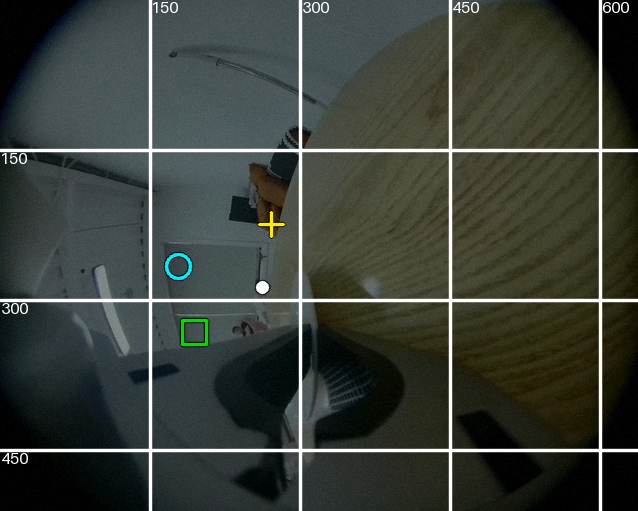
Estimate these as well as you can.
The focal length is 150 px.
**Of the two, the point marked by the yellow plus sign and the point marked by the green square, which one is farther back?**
the point marked by the green square

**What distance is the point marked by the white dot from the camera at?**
around 3.39 meters

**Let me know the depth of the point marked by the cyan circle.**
around 2.46 meters

